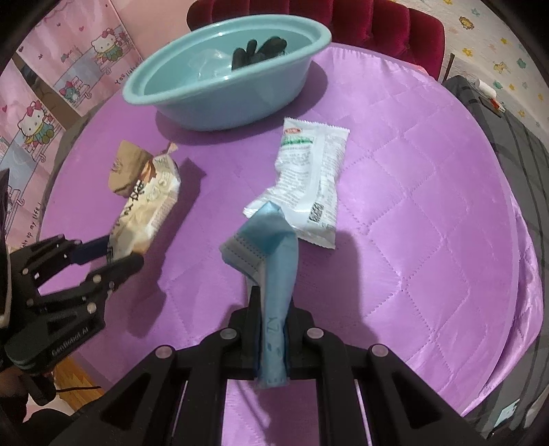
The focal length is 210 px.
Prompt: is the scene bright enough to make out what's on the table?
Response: Yes, it's well lit and the items on the table are easy to see.

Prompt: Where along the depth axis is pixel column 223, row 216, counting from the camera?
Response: 19.5 centimeters.

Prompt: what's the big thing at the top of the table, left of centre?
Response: It's a pale blue-green plastic basin with something black inside.

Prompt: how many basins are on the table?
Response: There is one basin.

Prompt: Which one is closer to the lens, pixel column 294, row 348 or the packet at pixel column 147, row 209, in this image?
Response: Pixel column 294, row 348.

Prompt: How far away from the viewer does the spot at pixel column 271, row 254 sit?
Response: 10.9 centimeters.

